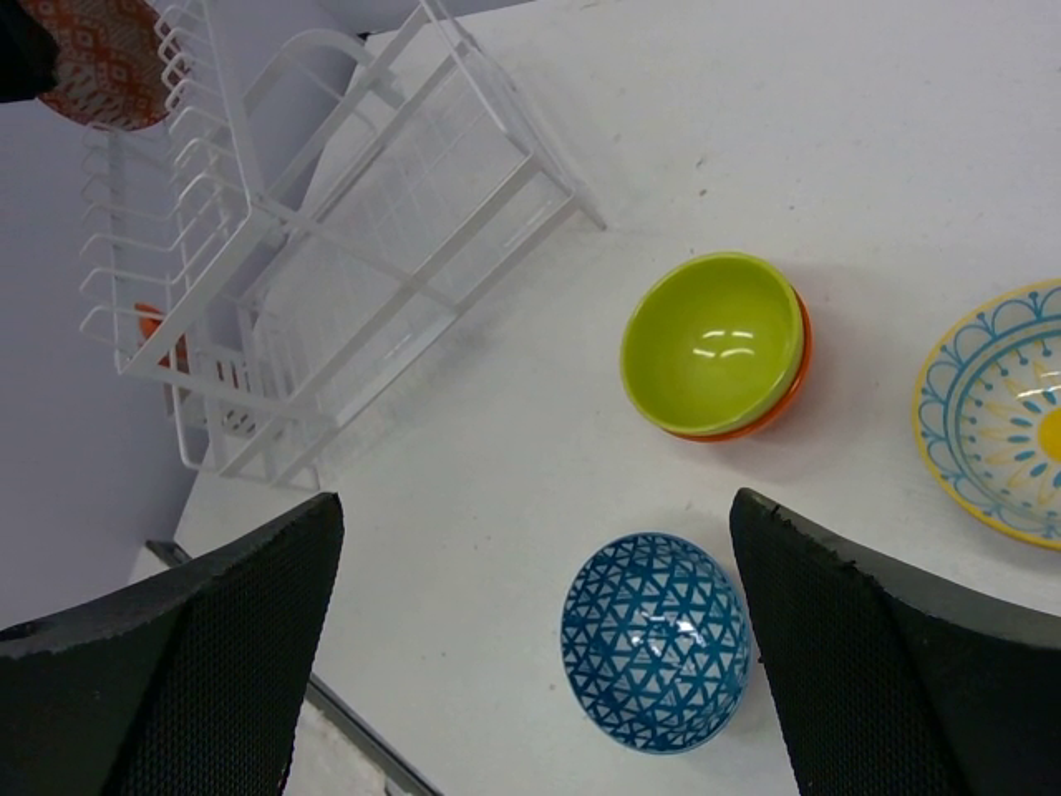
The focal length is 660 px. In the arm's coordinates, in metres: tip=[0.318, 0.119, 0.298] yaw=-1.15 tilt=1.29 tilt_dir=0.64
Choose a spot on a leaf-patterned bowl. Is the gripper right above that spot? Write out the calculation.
Leaf-patterned bowl: at (988, 382)
Spot straight below the gripper: (836, 577)
Error right in the picture ≈ 0.092 m
Error up in the picture ≈ 0.085 m
Picture right, in the arm's axes = (cos(yaw), sin(yaw)) = (cos(-1.15), sin(-1.15)) = (0.408, -0.913)
Picture up, in the arm's axes = (-sin(yaw), cos(yaw)) = (0.913, 0.408)
Move = error right · picture right + error up · picture up = 0.092 · (0.408, -0.913) + 0.085 · (0.913, 0.408) = (0.115, -0.049) m
Target = tip + move = (0.318, 0.119) + (0.115, -0.049) = (0.433, 0.070) m
Length of the move = √(0.115² + (-0.049)²) = 0.125 m
Lined up (within 0.02 m)? 0.125 ≥ 0.02, so no
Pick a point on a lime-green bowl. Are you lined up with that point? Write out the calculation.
Lime-green bowl: at (713, 340)
Spot straight below the gripper: (836, 577)
Error right in the picture ≈ -0.046 m
Error up in the picture ≈ 0.145 m
Picture right, in the arm's axes = (cos(yaw), sin(yaw)) = (cos(-1.15), sin(-1.15)) = (0.408, -0.913)
Picture up, in the arm's axes = (-sin(yaw), cos(yaw)) = (0.913, 0.408)
Move = error right · picture right + error up · picture up = -0.046 · (0.408, -0.913) + 0.145 · (0.913, 0.408) = (0.114, 0.101) m
Target = tip + move = (0.318, 0.119) + (0.114, 0.101) = (0.432, 0.220) m
Length of the move = √(0.114² + 0.101²) = 0.152 m
Lined up (within 0.02 m)? 0.152 ≥ 0.02, so no
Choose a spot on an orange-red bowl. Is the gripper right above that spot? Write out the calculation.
Orange-red bowl: at (783, 405)
Spot straight below the gripper: (836, 577)
Error right in the picture ≈ -0.003 m
Error up in the picture ≈ 0.087 m
Picture right, in the arm's axes = (cos(yaw), sin(yaw)) = (cos(-1.15), sin(-1.15)) = (0.408, -0.913)
Picture up, in the arm's axes = (-sin(yaw), cos(yaw)) = (0.913, 0.408)
Move = error right · picture right + error up · picture up = -0.003 · (0.408, -0.913) + 0.087 · (0.913, 0.408) = (0.078, 0.038) m
Target = tip + move = (0.318, 0.119) + (0.078, 0.038) = (0.396, 0.157) m
Length of the move = √(0.078² + 0.038²) = 0.087 m
Lined up (within 0.02 m)? 0.087 ≥ 0.02, so no
